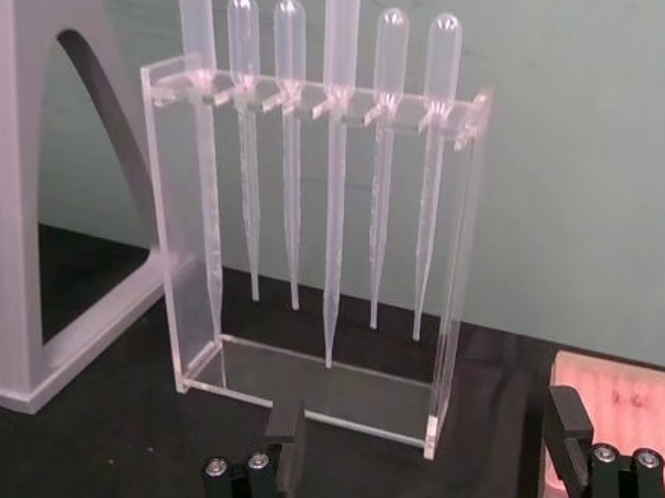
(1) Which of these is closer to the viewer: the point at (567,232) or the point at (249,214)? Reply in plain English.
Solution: The point at (249,214), by the look of it.
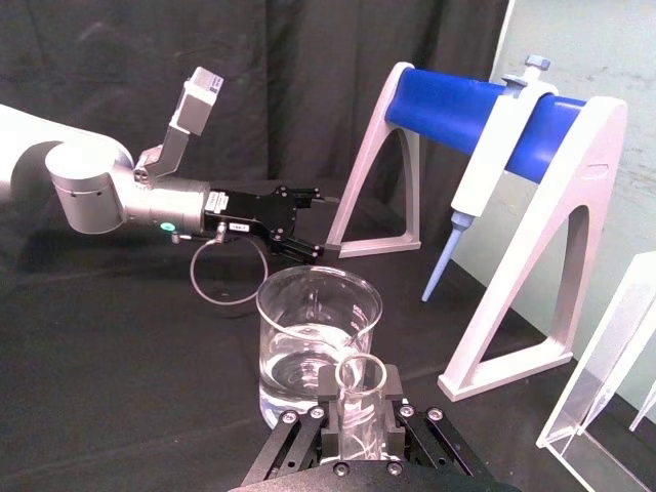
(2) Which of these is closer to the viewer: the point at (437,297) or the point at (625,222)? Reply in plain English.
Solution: The point at (437,297), by the look of it.
